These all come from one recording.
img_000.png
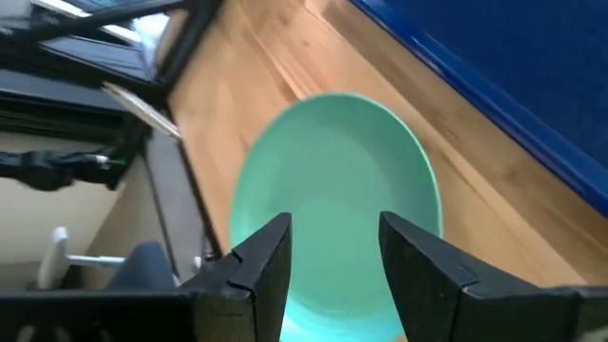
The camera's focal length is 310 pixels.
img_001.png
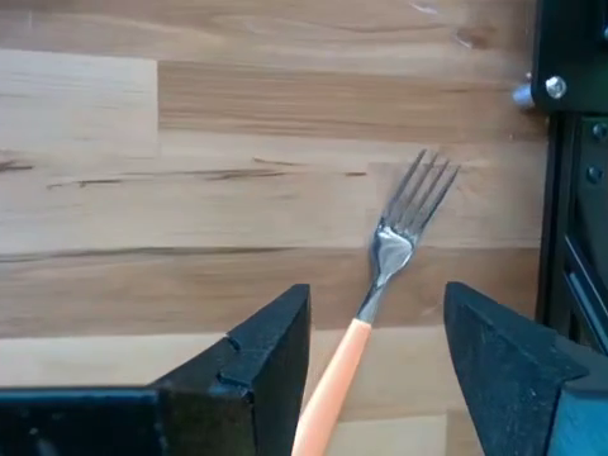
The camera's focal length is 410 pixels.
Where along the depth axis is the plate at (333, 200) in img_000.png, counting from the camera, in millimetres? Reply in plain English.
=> The plate at (333, 200) in img_000.png has a depth from the camera of 328 millimeters.
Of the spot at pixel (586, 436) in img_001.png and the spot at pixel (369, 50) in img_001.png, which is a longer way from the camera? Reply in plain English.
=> Of the spot at pixel (586, 436) in img_001.png and the spot at pixel (369, 50) in img_001.png, the one farther from the camera is the spot at pixel (369, 50) in img_001.png.
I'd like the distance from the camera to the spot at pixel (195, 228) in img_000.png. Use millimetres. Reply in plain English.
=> Measured from the camera, the spot at pixel (195, 228) in img_000.png is 504 millimeters away.
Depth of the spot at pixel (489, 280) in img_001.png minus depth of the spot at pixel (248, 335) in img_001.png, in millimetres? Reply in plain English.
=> Relative to the spot at pixel (248, 335) in img_001.png, the spot at pixel (489, 280) in img_001.png is further back by 152 millimeters.
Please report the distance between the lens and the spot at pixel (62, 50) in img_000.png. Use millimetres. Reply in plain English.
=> The spot at pixel (62, 50) in img_000.png has a depth from the camera of 502 millimeters.
